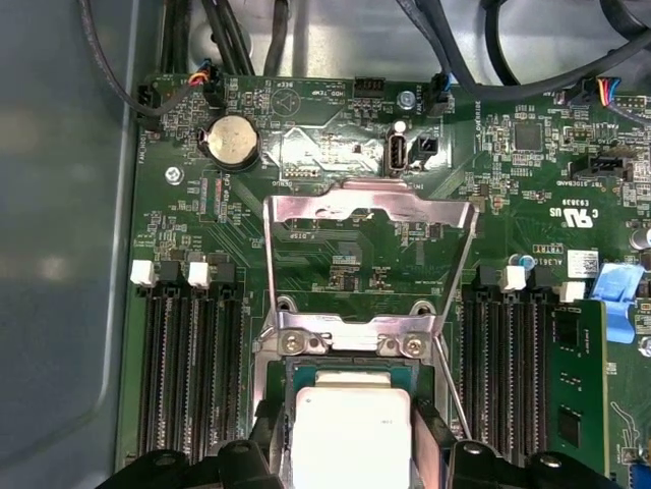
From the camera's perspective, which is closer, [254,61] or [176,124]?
[176,124]

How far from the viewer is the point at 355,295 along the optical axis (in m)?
0.161

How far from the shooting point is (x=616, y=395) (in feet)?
0.524

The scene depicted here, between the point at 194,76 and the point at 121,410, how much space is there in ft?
0.421

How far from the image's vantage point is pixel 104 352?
0.490 feet

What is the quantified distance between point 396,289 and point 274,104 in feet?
0.299

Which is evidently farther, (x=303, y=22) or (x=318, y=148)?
(x=303, y=22)

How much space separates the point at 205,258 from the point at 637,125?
0.189m

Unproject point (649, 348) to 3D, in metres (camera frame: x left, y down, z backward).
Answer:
(-0.131, 0.040, -0.161)

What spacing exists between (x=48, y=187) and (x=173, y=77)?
76 mm

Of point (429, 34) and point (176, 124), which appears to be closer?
point (429, 34)

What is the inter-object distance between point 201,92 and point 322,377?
0.125m

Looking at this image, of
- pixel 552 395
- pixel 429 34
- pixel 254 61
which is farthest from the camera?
pixel 254 61

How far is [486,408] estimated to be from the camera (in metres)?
0.155

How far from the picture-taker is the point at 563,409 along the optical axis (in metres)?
0.145

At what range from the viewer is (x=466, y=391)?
15.6cm

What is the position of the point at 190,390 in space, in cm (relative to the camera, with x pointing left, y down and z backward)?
(5.1, 5.5, -15.5)

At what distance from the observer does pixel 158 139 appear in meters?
0.165

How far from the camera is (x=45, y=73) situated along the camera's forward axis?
0.375 feet

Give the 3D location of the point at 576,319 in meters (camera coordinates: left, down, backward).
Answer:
(-0.089, 0.025, -0.141)

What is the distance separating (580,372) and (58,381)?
17.1 cm

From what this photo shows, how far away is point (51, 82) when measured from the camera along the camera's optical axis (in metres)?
0.117

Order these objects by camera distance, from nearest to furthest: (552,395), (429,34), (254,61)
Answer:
(429,34), (552,395), (254,61)
